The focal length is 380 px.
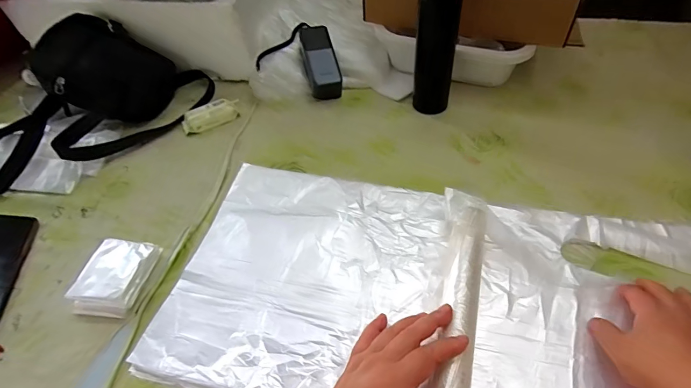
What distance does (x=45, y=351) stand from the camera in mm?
468

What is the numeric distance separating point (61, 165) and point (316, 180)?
0.40 m

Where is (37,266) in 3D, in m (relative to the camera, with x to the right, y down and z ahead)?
(-0.403, 0.098, 0.538)

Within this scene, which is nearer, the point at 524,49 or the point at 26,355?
the point at 26,355

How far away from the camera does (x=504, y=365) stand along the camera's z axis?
0.38 meters

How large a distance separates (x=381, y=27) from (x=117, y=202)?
52.2cm

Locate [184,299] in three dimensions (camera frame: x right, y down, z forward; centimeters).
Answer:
(-19.0, 12.7, 46.9)

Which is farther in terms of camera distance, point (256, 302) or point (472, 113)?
point (472, 113)

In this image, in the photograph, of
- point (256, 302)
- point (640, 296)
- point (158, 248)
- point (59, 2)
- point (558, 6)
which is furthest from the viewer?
point (59, 2)

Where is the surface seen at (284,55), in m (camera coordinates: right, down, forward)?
(-0.112, -0.260, 0.745)

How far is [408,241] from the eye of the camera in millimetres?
491

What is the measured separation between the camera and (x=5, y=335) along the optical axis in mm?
479

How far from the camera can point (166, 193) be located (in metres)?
0.61

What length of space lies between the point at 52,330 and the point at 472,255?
0.51 meters

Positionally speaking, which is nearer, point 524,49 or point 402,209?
point 402,209

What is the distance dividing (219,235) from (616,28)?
2.974ft

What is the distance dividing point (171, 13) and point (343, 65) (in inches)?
11.97

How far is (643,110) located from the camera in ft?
2.03

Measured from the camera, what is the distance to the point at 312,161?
0.61 meters

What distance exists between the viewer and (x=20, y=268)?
0.54m

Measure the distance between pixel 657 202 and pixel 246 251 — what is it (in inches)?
22.05

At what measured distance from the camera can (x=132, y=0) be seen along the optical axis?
2.275 feet

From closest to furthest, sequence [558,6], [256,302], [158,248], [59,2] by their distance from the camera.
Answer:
[256,302]
[158,248]
[558,6]
[59,2]
